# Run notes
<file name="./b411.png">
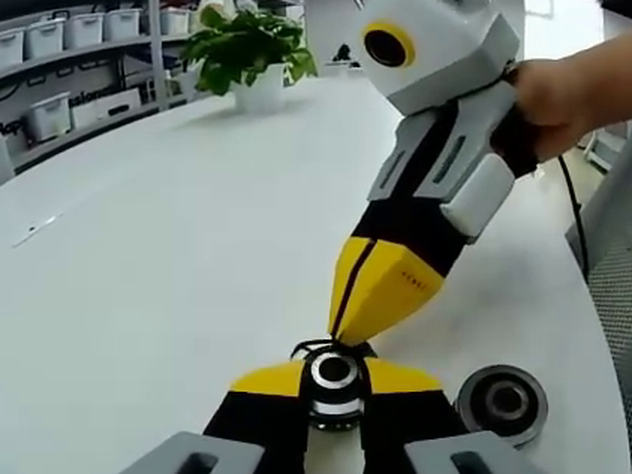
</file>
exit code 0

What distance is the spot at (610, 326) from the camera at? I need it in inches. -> 5.4 inches
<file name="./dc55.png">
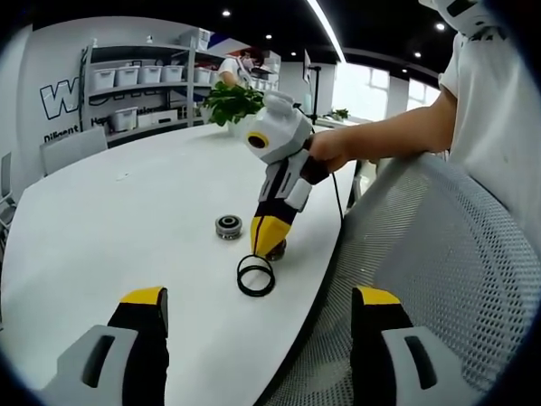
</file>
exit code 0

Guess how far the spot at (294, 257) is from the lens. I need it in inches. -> 10.2 inches
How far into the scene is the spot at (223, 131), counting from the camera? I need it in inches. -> 44.1 inches
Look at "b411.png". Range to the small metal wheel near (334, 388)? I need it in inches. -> 4.6 inches
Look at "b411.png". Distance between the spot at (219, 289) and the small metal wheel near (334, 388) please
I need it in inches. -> 4.6 inches
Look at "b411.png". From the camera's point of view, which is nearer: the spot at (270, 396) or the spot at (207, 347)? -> the spot at (270, 396)
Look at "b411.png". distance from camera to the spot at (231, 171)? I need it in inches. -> 15.7 inches
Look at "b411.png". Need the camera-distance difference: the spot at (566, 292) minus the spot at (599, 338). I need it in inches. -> 1.5 inches
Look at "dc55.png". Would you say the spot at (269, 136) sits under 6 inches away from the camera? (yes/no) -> no
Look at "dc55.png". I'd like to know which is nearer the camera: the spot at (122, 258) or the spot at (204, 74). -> the spot at (122, 258)
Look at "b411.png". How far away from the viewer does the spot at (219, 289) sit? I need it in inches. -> 8.1 inches
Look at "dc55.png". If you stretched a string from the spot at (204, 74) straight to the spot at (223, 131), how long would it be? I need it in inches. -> 75.4 inches
